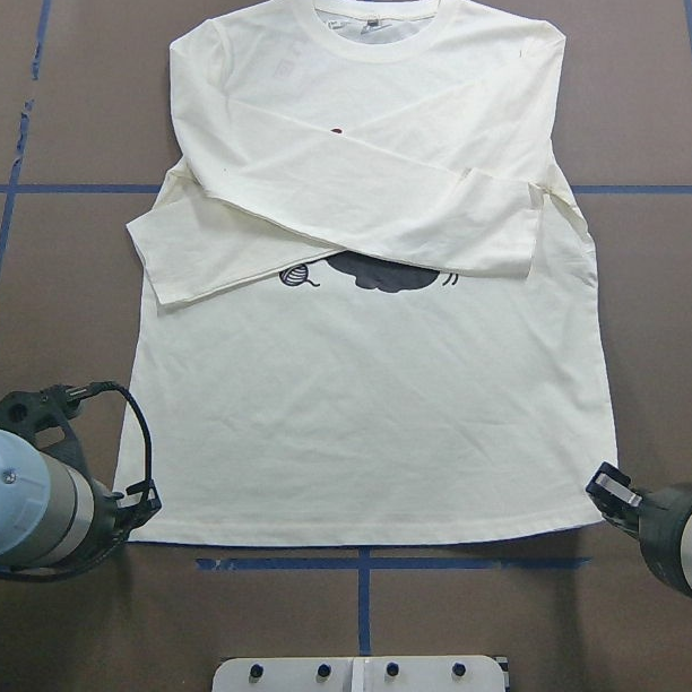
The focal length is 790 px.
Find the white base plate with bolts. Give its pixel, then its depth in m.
(424, 673), 0.710 m
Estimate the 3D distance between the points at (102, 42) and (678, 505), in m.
0.831
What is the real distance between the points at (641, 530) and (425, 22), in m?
0.668
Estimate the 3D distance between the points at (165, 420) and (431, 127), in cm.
44.0
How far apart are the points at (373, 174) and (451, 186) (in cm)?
9.0
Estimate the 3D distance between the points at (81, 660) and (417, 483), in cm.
34.8
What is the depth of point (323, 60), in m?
0.953
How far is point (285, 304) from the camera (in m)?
0.850
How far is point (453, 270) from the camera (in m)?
0.856
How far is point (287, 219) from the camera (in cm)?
86.8
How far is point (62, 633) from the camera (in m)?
0.732
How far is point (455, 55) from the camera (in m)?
0.965
